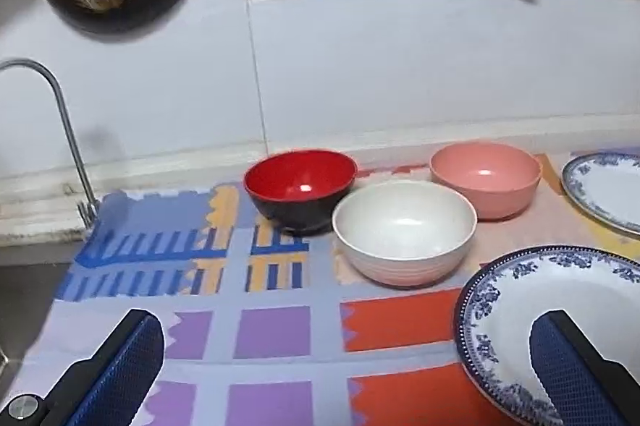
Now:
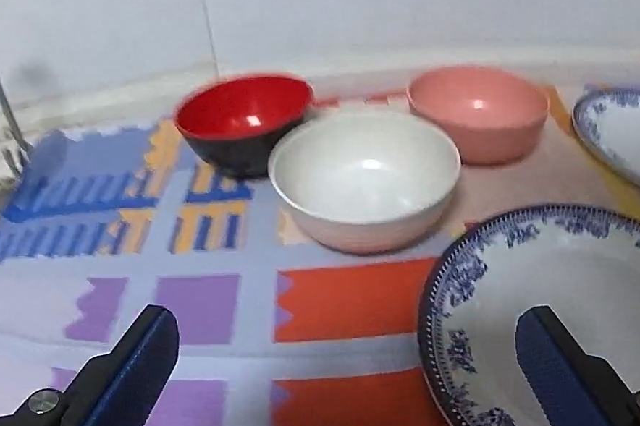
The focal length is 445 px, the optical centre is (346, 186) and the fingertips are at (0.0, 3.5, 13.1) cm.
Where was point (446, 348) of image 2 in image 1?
[476, 346]
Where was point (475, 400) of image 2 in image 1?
[500, 379]
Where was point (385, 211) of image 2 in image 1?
[417, 257]
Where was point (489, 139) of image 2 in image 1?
[494, 199]
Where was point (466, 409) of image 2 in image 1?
[494, 385]
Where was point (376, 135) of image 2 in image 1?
[408, 197]
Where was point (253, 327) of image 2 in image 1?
[326, 342]
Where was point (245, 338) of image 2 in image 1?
[321, 350]
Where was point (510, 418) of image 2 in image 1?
[527, 391]
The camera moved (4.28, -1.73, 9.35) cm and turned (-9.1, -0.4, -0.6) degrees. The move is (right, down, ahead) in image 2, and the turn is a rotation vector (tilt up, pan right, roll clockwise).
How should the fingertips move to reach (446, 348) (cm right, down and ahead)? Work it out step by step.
Same point in image 1: (476, 346)
Lens distortion: too large to triangulate
Estimated depth ≈ 22.4 cm
Right of the camera ≈ 5.4 cm
Down from the camera ≈ 8.7 cm
From the fingertips = (right, down, depth) - fingertips = (5.4, 8.7, 22.4) - (0.0, 3.5, 13.1) = (5.4, 5.2, 9.3) cm
Between the fingers? no
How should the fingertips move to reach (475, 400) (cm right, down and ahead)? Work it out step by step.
Same point in image 1: (500, 379)
Lens distortion: noticeable, but triangulation still works here
Corrected for the turn = (500, 379) rotated by (9.1, 0.4, 0.6) degrees = (494, 302)
Shift in y = 302 - 400 = -98 px
Pixels from centre = 302 - 186 = 116 px
Depth = (focal length * move down - pixels from centre * move ahead) / shift = (445 * (-1.73) - 116 * 9.35) / (-98) = (-769.85 - 1084.6) / (-98) = -1854.45 / (-98) = 18.9 cm
Right of the camera ≈ 6.1 cm
Down from the camera ≈ 10.2 cm
From the fingertips = (right, down, depth) - fingertips = (6.1, 10.2, 18.9) - (0.0, 3.5, 13.1) = (6.1, 6.7, 5.8) cm
Between the fingers? no
